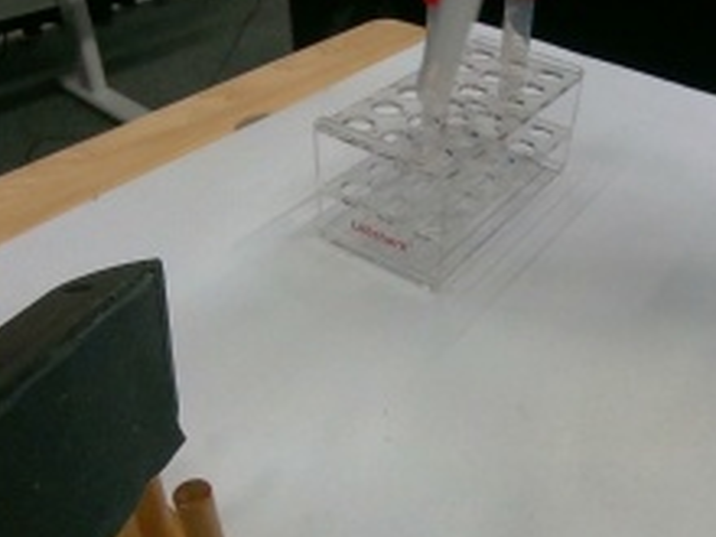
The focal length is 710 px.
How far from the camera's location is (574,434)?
29.5cm

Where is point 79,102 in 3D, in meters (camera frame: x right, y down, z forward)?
(-0.692, -0.418, 1.869)

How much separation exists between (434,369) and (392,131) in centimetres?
12.3

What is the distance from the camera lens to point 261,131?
502mm

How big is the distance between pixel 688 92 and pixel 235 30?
192.4cm

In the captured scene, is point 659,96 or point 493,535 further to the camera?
point 659,96

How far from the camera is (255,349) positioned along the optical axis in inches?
13.36

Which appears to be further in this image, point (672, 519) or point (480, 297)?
point (480, 297)

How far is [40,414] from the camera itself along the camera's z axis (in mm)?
68

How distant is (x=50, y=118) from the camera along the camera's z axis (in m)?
1.808

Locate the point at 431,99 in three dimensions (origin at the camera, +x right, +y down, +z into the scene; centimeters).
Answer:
(4.1, -9.3, 38.8)

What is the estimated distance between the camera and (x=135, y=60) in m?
2.096

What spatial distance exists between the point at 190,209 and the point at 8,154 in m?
1.435

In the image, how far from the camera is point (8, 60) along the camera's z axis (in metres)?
2.077

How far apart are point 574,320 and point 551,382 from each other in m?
0.046

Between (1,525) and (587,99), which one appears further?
(587,99)

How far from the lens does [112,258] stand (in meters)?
0.394
